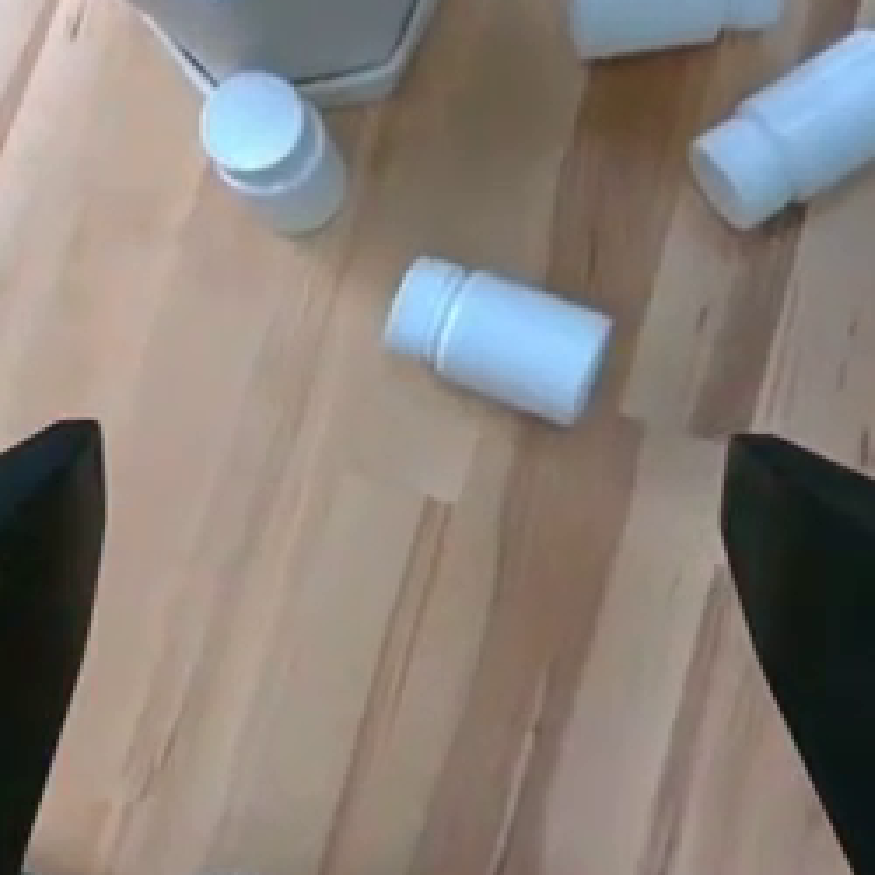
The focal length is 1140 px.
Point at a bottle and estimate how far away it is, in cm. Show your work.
Location: (505, 337)
Endpoints: (398, 300), (598, 375)
Size in the image = √((598 - 398)² + (375 - 300)²) = 214 px
Real size ≈ 7.1 cm
Distance = focal length × real size / size in the image = 1140 × 7.1 / 214 = 37.8 cm
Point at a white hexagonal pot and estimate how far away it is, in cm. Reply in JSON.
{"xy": [309, 15], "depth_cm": 36.1}
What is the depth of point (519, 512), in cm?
40.1
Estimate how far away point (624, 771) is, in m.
0.375
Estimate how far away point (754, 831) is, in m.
0.364
